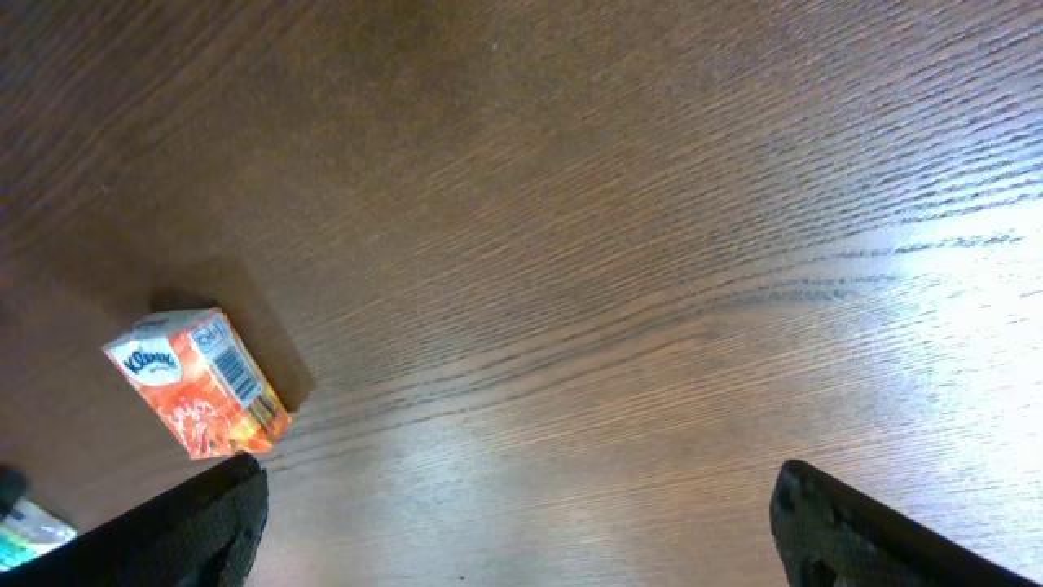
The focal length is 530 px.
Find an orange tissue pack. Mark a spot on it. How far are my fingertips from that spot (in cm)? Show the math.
Where the fingertips would meet: pixel (515, 486), depth ≈ 9.5 cm
Orange tissue pack: pixel (183, 359), depth ≈ 24.0 cm
Ahead = object depth - fingertip depth = 24.0 - 9.5 = 14.5 cm
Right of the fingertips ≈ -15.2 cm
Down from the fingertips ≈ -0.4 cm
Total distance = √(ahead² + right² + down²) = √(14.5² + (-15.2)² + (-0.4)²) = 21.0 cm
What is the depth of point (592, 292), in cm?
20.5
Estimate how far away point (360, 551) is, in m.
0.340
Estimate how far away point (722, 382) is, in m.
0.214
